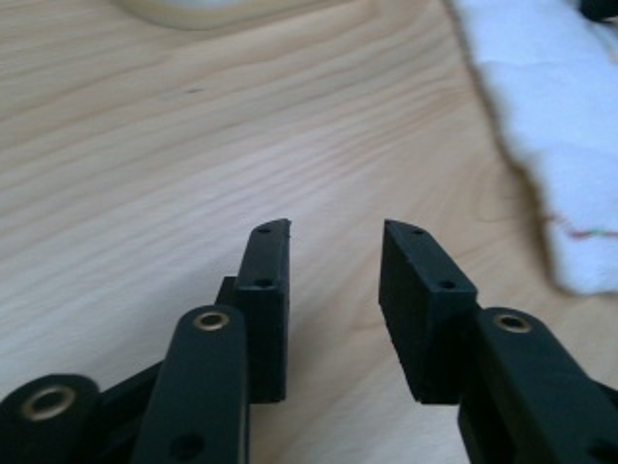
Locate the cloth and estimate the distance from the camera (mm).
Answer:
(603,145), 215 mm

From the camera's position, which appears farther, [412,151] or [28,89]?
[412,151]

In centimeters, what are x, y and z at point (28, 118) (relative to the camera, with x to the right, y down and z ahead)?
(-9.1, -3.7, 13.2)

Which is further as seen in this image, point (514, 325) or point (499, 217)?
point (499, 217)

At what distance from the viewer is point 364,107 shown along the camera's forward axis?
0.186 metres

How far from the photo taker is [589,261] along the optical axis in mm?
163

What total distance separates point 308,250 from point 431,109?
0.107m

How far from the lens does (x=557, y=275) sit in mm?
162

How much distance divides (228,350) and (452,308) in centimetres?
3.9

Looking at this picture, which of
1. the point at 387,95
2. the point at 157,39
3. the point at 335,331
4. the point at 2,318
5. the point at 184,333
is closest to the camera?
the point at 184,333

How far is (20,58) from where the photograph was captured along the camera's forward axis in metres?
0.144

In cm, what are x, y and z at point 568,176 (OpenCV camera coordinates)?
(11.5, -2.5, 18.9)

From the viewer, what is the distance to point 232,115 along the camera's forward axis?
15.9 cm

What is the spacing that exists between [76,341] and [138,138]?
0.233 feet

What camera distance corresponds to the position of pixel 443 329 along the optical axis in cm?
7.4

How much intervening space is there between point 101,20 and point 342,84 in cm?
10.5

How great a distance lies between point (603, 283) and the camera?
0.161 meters

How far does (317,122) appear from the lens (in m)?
0.171
